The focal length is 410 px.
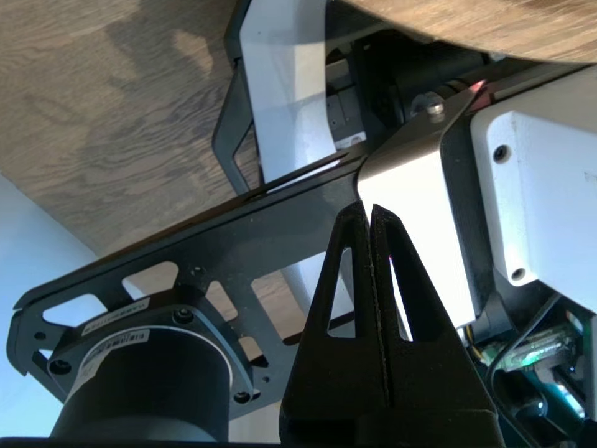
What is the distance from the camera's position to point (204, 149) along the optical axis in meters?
0.767

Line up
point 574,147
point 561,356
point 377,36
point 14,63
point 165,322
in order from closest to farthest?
point 574,147 → point 165,322 → point 561,356 → point 377,36 → point 14,63

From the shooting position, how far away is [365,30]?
0.422m

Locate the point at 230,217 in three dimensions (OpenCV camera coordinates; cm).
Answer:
(-3.9, -0.4, 24.0)

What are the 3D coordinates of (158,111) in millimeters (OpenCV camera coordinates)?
(-235, -191, 706)

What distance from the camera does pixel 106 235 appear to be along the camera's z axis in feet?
2.778

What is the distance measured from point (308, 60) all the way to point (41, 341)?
0.346 meters

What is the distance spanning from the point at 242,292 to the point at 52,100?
58.7cm

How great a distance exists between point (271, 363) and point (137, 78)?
0.557m

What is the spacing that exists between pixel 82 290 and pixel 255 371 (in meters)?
0.122

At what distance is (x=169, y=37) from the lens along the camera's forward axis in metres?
0.638

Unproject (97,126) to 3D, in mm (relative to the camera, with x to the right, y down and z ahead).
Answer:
(-333, -163, 705)

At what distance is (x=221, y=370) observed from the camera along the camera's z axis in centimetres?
24.3

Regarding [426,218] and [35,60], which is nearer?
[426,218]

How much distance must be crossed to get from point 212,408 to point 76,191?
681 mm

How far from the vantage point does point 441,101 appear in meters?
0.270

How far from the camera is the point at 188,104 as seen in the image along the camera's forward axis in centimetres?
70.7

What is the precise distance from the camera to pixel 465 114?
239 millimetres

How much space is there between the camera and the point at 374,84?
1.502 ft

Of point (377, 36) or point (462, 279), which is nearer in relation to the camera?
point (462, 279)

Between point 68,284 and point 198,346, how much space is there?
85 millimetres

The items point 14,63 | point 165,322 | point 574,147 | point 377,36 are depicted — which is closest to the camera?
point 574,147

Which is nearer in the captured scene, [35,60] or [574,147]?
[574,147]
